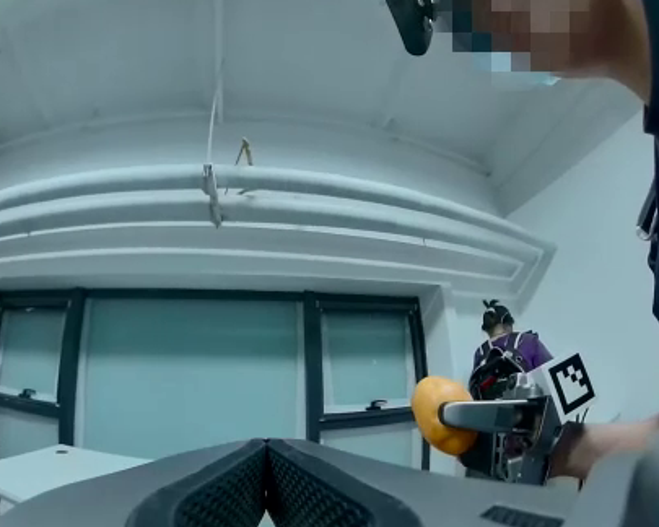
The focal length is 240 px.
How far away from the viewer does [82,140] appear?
1.365 meters

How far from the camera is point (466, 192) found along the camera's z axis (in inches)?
101.74

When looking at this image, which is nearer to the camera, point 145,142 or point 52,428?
point 52,428

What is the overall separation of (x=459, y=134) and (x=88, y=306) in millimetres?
3799

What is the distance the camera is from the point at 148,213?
1077 mm

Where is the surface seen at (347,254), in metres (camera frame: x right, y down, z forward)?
(0.125, -0.063, 1.769)

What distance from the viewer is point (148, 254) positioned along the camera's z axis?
4.121 feet

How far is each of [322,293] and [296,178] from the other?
0.926 metres

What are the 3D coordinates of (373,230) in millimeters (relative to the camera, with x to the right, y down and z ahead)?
(264, -201, 1538)

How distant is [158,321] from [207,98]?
1875 mm

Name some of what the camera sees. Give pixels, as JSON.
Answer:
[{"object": "food", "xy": [432, 400]}]

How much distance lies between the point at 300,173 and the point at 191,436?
1.690m

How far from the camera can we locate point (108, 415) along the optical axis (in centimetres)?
98.0

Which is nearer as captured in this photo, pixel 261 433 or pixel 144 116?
pixel 261 433

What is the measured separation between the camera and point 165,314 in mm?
1426

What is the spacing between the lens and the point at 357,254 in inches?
70.47

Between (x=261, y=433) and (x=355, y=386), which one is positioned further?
(x=355, y=386)

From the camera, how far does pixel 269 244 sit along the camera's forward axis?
1.559m
